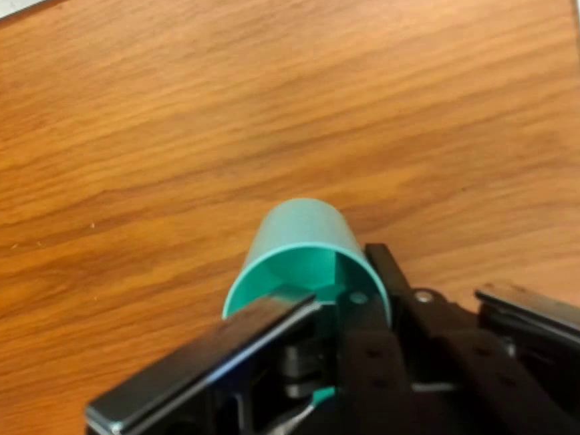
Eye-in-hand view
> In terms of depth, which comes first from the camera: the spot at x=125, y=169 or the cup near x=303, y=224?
cup near x=303, y=224
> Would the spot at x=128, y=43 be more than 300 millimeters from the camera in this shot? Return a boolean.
false
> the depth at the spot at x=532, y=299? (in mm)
124
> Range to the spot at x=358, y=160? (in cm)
22.8
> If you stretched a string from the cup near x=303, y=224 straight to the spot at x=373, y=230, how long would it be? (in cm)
8.0
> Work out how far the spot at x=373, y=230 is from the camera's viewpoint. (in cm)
23.6
